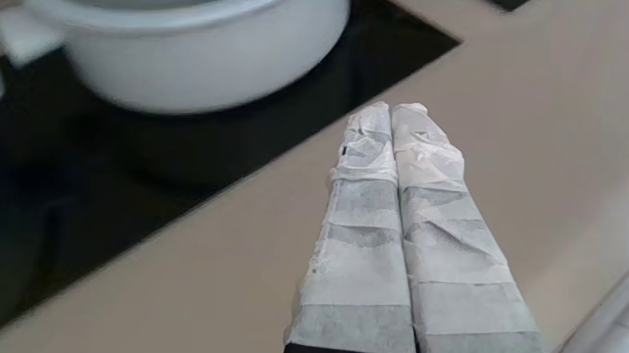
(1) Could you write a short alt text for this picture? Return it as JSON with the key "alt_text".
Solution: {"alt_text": "Two tape-wrapped gripper fingers over a pale countertop, beside a blurry white pot on a black cooktop"}
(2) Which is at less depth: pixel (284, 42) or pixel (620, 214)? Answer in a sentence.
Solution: Comparing how far pixel (284, 42) and pixel (620, 214) are from the camera, the nearer is pixel (620, 214).
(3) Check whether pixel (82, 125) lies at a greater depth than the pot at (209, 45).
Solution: Yes.
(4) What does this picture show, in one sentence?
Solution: A pair of gripper fingers wrapped in whitish tape reaches over a beige counter, with a white pot sitting on a black cooktop nearby.
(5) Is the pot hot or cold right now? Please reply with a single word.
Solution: Unknown
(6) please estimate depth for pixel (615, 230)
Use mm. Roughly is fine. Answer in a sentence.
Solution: The estimated depth of pixel (615, 230) from the camera is 401 millimetres.
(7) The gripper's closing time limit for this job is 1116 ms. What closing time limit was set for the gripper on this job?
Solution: The gripper's closing time limit is 1116 ms.
